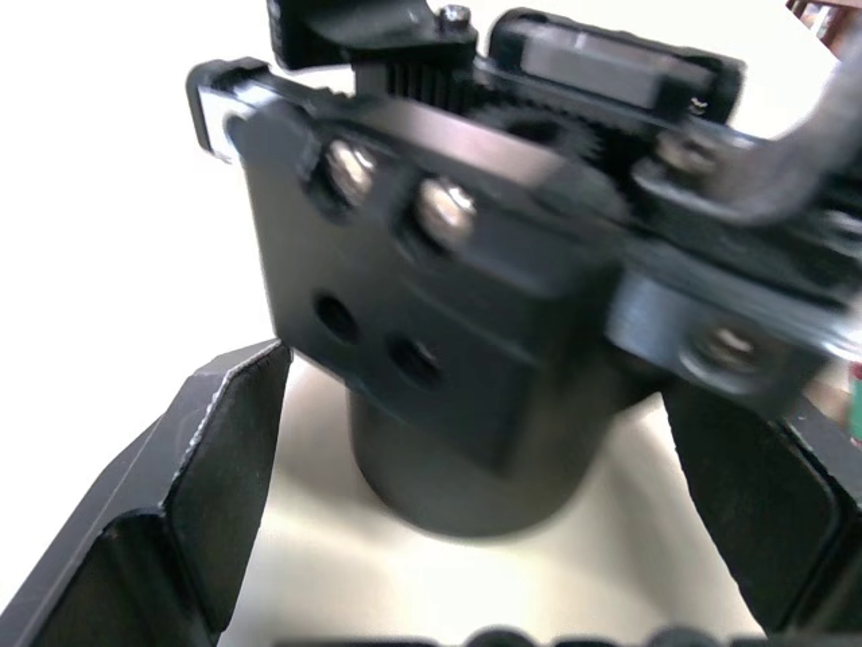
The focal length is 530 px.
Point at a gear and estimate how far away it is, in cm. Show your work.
Position in the image: (563, 134)
Endpoints: (490, 105), (602, 149)
Size in the image = √((602 - 490)² + (149 - 105)²) = 120 px
Real size ≈ 1.4 cm
Distance from the camera = focal length × real size / size in the image = 530 × 1.4 / 120 = 6.2 cm
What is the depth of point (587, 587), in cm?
8.6
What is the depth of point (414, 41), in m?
0.065
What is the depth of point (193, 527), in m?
0.061
